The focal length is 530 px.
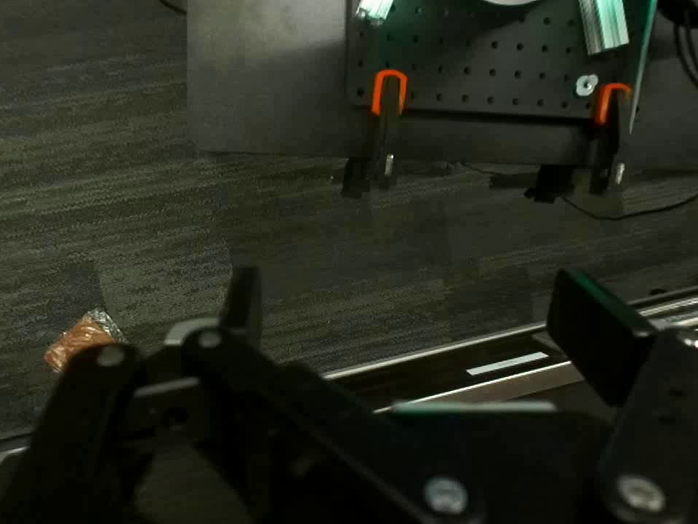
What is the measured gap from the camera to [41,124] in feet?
4.014

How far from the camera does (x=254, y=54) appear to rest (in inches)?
20.85

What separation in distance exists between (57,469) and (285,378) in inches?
1.47

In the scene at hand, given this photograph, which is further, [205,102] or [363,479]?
[205,102]

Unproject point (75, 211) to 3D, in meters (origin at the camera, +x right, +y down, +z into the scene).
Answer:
(-0.664, -0.123, 1.252)

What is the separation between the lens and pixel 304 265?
1.376 m

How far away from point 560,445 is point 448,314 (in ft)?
4.580

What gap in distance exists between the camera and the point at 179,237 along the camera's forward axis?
4.283 feet

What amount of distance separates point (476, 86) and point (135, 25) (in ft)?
3.340

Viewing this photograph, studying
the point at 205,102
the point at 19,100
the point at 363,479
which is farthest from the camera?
the point at 19,100

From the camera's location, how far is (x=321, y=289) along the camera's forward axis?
1.388 metres

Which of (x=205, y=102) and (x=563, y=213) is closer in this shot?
(x=205, y=102)

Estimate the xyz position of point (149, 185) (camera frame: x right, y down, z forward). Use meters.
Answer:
(-0.492, -0.187, 1.283)

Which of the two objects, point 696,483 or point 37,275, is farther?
point 37,275

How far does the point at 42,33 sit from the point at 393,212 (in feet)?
3.120

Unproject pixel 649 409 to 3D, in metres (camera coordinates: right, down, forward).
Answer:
(0.049, 0.024, 0.091)

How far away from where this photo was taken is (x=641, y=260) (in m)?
1.596

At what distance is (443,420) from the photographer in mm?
96

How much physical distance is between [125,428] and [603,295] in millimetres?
119

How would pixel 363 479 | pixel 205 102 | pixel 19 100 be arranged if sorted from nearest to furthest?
1. pixel 363 479
2. pixel 205 102
3. pixel 19 100

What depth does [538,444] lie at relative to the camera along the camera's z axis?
90 mm

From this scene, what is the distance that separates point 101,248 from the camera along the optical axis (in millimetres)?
1269
